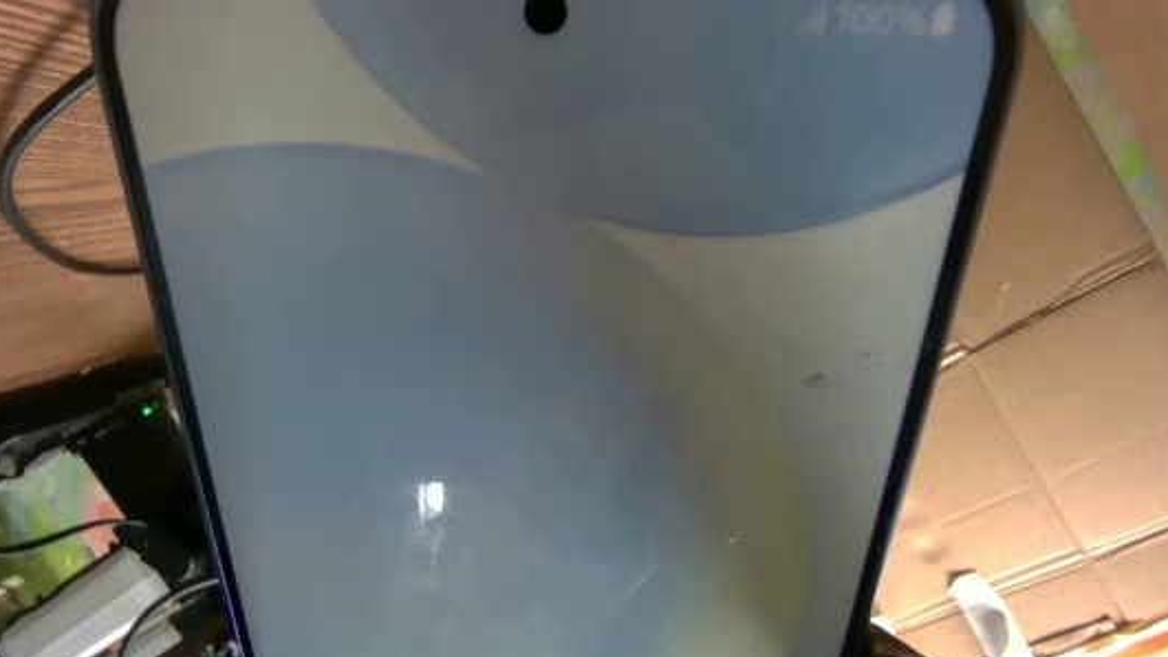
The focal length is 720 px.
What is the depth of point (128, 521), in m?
0.471
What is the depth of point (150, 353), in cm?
50.8
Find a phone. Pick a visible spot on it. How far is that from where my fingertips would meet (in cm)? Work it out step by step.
Where the fingertips would meet: pixel (547, 651), depth ≈ 9.5 cm
Phone: pixel (554, 442), depth ≈ 7.3 cm
Ahead = object depth - fingertip depth = 7.3 - 9.5 = -2.2 cm
Right of the fingertips ≈ 0.1 cm
Down from the fingertips ≈ -2.9 cm
Straight-line distance = sqrt(ahead^2 + right^2 + down^2) = sqrt((-2.2)^2 + 0.1^2 + (-2.9)^2) = 3.6 cm
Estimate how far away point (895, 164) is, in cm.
6.1
